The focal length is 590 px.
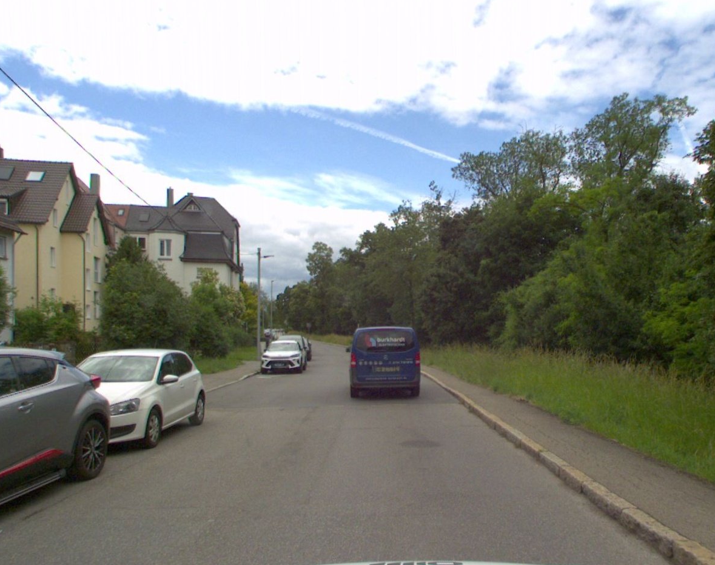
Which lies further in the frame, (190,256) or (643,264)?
(190,256)

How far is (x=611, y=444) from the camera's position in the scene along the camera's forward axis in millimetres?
7868

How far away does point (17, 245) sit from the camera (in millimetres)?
43280

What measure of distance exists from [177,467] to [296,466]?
143cm

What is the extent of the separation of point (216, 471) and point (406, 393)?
9.61 m

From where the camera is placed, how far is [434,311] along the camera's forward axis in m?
41.2

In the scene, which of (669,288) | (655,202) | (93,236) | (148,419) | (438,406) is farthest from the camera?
(93,236)

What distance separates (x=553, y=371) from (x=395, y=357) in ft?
14.1

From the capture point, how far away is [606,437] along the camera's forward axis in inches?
331

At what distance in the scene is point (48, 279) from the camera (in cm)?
4484

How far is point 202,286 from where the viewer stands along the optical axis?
165 ft

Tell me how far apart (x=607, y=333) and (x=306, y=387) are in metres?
9.39

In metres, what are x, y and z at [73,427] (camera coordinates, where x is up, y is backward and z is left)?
(-1.55, -6.45, 3.00)

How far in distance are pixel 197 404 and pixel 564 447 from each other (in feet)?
22.7

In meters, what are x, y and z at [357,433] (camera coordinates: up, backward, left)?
(-2.47, -9.55, -0.03)

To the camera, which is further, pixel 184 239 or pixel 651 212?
pixel 184 239

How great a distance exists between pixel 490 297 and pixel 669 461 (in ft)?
105

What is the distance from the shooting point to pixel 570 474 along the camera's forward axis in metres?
5.93

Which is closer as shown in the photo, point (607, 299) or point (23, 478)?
point (23, 478)

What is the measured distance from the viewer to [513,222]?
3696 cm

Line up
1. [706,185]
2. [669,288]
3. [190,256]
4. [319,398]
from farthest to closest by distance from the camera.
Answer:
[190,256] > [669,288] > [319,398] > [706,185]

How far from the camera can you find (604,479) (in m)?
5.50

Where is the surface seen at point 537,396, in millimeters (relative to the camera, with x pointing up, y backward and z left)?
(-2684, -13450, -4301)
